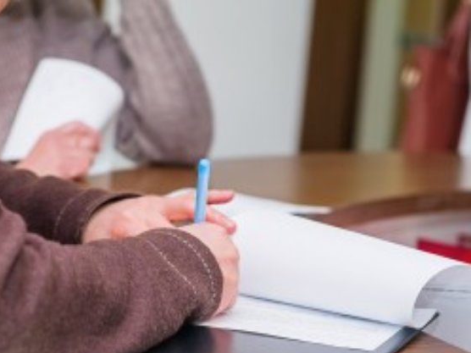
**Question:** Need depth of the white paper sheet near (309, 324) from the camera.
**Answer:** Roughly 1.52 meters from the viewpoint.

